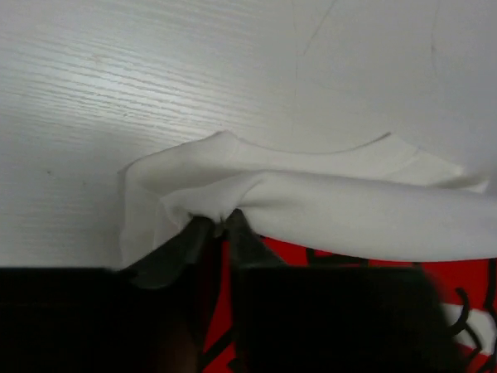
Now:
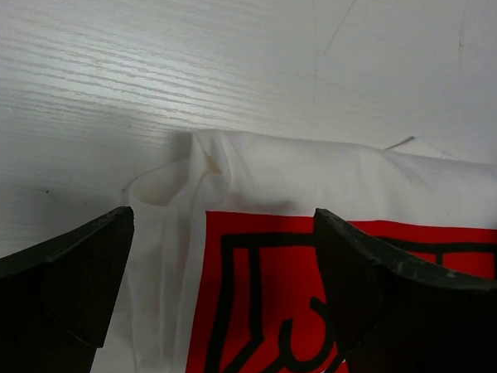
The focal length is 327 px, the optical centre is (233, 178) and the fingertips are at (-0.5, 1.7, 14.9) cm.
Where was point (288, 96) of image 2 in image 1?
[271, 91]
